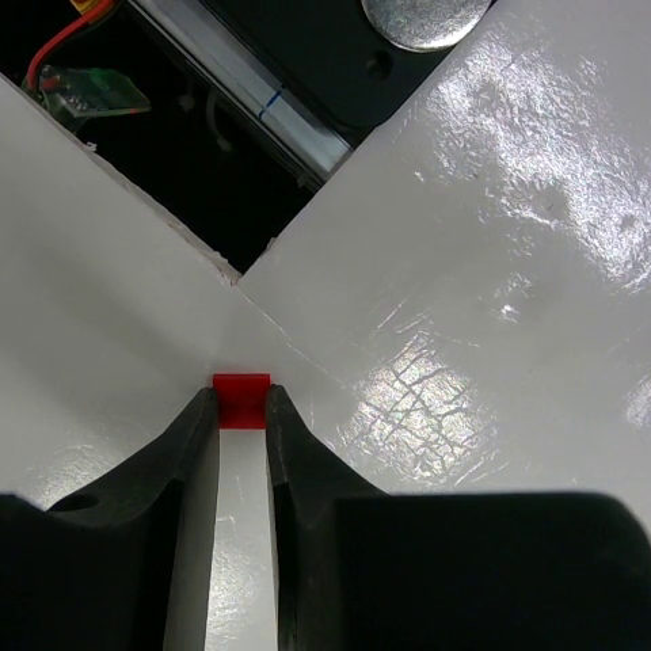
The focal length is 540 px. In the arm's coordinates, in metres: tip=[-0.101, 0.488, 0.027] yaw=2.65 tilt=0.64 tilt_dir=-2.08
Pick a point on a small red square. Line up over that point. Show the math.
Small red square: pixel (240, 392)
Going straight down, the gripper lands at: (244, 397)
Gap right in the image ≈ 0.000 m
Gap up in the image ≈ 0.001 m
Image right, in the arm's axes = (cos(yaw), sin(yaw)) = (cos(2.65), sin(2.65)) = (-0.882, 0.472)
Image up, in the arm's axes = (-sin(yaw), cos(yaw)) = (-0.472, -0.882)
Move = gap right × image right + gap up × image up = 0.000 × (-0.882, 0.472) + 0.001 × (-0.472, -0.882) = (0.000, -0.001) m
New position = tip + move = (-0.101, 0.488) + (0.000, -0.001) = (-0.101, 0.487) m
Length of the move = √(0.000² + (-0.001)²) = 0.001 m
Lined up to begin with (within 0.02 m)? 0.001 < 0.02, so yes
